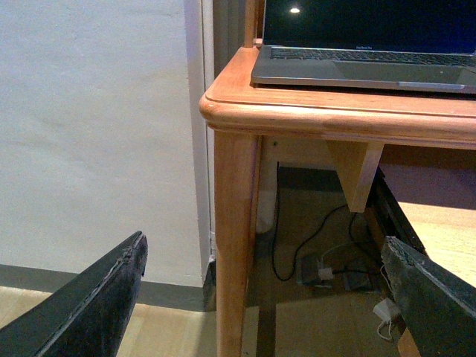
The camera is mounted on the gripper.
gripper advance to level with the desk leg: 7 in
